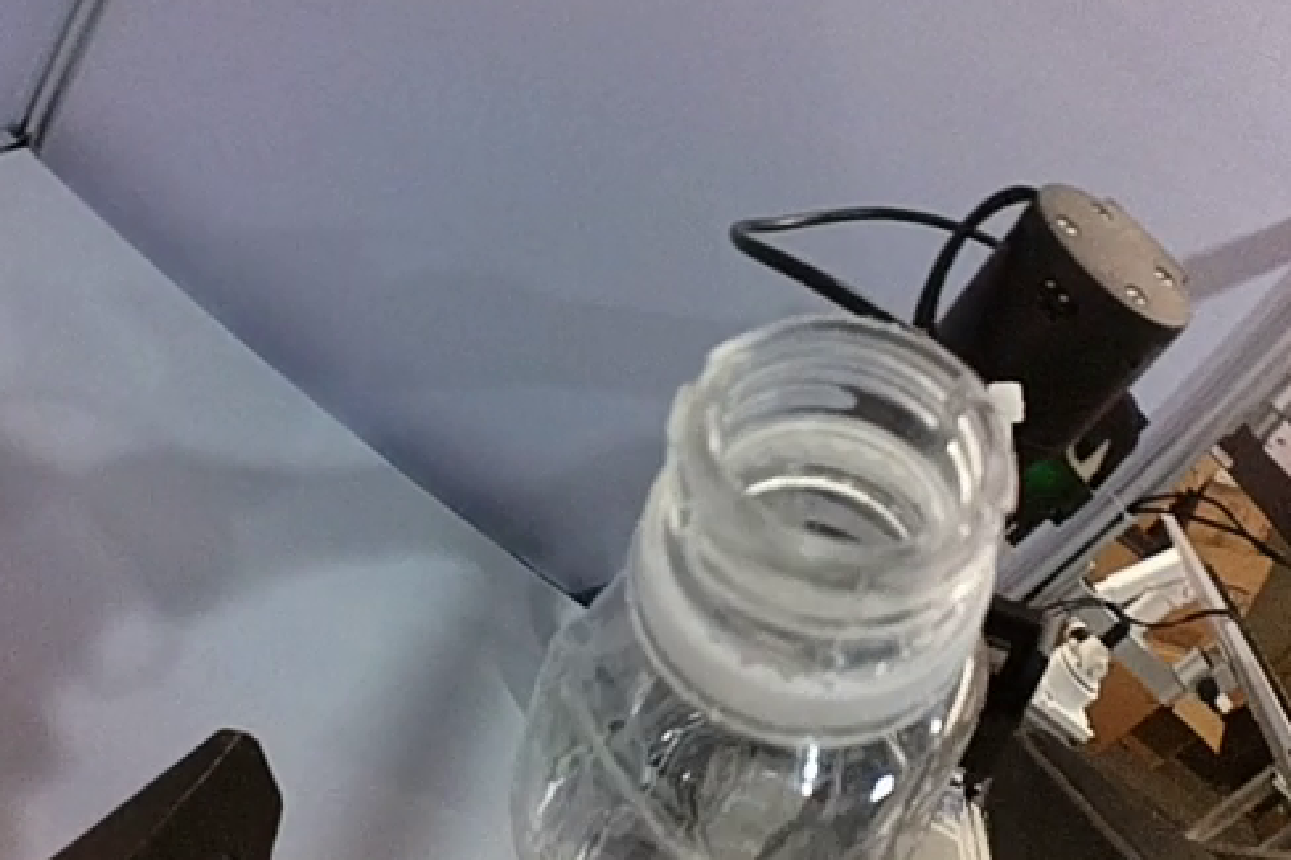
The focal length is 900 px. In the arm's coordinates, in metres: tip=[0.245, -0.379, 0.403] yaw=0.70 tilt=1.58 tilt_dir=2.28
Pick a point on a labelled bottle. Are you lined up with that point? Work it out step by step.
Labelled bottle: pixel (755, 713)
Going straight down, the gripper lands: below the picture
Error right in the picture: about -0.014 m
Error up in the picture: about -0.015 m (measured in the arm's xy plane; from this camera angle, the point appears above the landing spot)
Picture right, in the arm's axes = (cos(yaw), sin(yaw)) = (cos(0.70), sin(0.70)) = (0.765, 0.644)
Picture up, in the arm's axes = (-sin(yaw), cos(yaw)) = (-0.644, 0.765)
Move = error right * picture right + error up * picture up = -0.014 * (0.765, 0.644) + (-0.015) * (-0.644, 0.765) = (-0.001, -0.020) m
Goal = tip + move = (0.245, -0.379) + (-0.001, -0.020) = (0.244, -0.399) m
Distance to move = sqrt((-0.001)^2 + (-0.020)^2) = 0.02002 m
Lined up (within 0.02 m)? 0.02002 >= 0.02, so no
